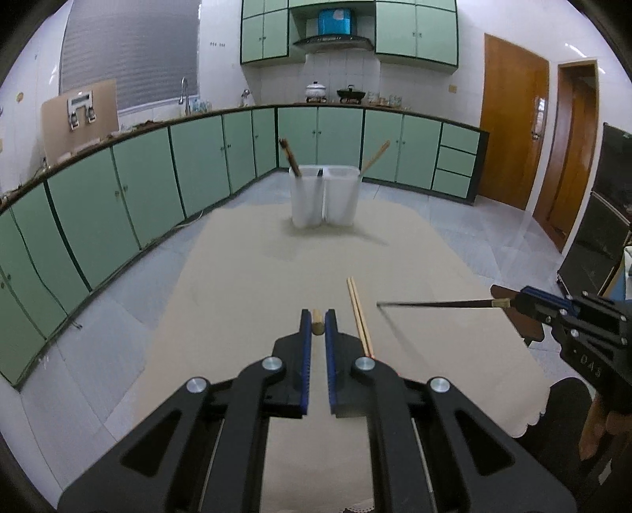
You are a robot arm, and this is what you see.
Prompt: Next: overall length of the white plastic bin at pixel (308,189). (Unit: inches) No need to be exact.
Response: 5 inches

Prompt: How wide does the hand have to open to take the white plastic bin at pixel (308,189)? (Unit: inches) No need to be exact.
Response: 3 inches

